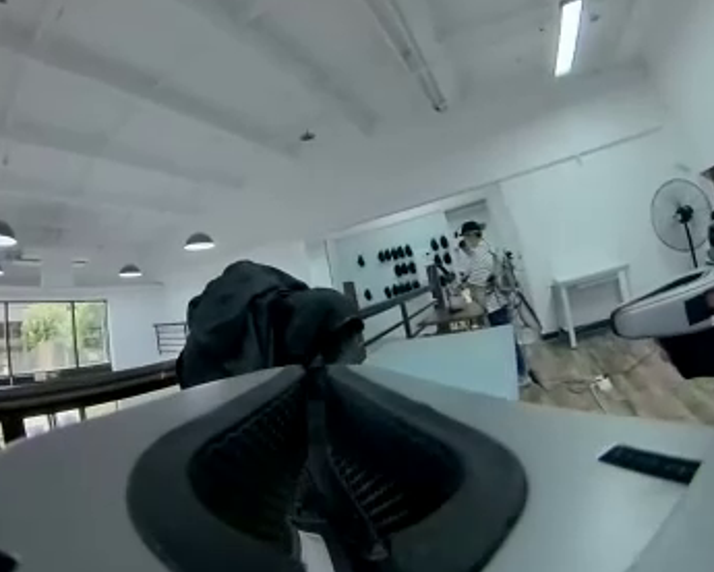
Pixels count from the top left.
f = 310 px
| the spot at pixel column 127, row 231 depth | 18.7 ft |
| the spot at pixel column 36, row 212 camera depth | 12.6 ft |
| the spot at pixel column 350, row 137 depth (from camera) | 15.4 ft |
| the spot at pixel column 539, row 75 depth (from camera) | 11.1 ft |
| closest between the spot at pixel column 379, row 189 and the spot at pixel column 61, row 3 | the spot at pixel column 61, row 3 |
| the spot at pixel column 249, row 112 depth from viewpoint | 11.4 ft |
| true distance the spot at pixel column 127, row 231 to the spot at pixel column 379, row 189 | 18.1 ft |
